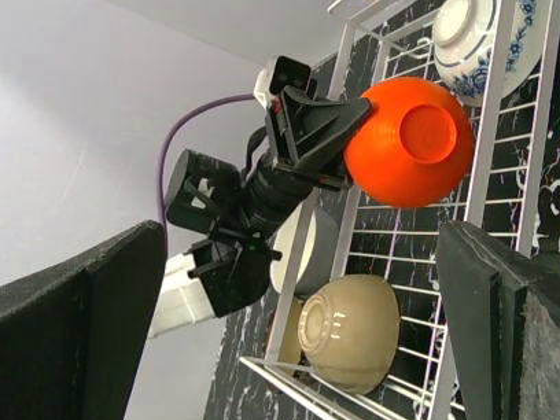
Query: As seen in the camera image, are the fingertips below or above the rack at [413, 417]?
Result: The fingertips appear above the rack at [413, 417] in the camera image.
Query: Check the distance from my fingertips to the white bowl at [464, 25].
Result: I'd put it at 33.4 centimeters.
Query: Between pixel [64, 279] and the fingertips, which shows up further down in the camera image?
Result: Pixel [64, 279] is further down in the camera image.
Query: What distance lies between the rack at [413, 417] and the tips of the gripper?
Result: The fingertips are 41.6 centimeters from the rack.
